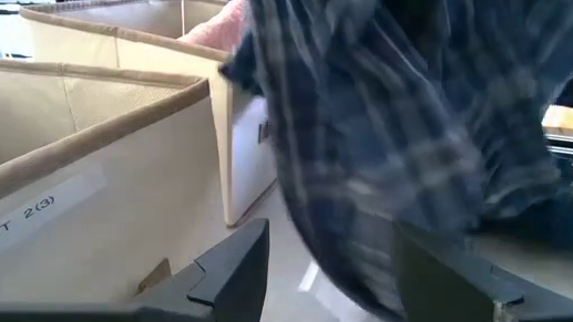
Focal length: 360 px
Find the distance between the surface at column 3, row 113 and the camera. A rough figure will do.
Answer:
34 cm.
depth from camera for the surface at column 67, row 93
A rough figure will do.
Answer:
30 cm.
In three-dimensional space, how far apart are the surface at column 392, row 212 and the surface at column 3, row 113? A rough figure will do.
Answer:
38 cm.
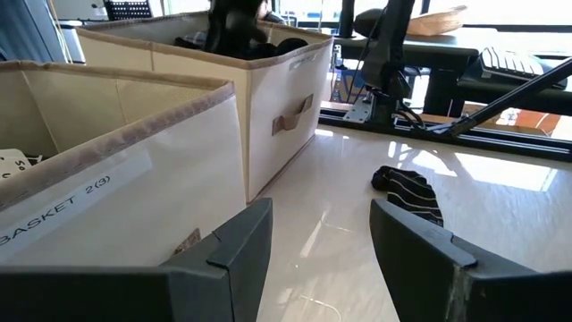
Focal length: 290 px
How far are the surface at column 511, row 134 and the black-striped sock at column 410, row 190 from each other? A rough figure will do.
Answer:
37 cm.
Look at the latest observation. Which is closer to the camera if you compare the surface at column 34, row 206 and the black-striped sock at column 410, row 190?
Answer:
The surface at column 34, row 206.
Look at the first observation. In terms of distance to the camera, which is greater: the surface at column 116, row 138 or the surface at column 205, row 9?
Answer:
The surface at column 205, row 9.
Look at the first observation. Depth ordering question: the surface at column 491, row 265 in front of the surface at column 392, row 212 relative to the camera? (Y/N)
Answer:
Y.
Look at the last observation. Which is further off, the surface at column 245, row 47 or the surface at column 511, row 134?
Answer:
The surface at column 511, row 134.
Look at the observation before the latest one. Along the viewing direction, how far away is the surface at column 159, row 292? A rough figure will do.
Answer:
6 cm.
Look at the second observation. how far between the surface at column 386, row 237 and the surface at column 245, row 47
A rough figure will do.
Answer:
42 cm.
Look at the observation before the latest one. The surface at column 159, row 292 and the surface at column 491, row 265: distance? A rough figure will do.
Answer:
7 cm.
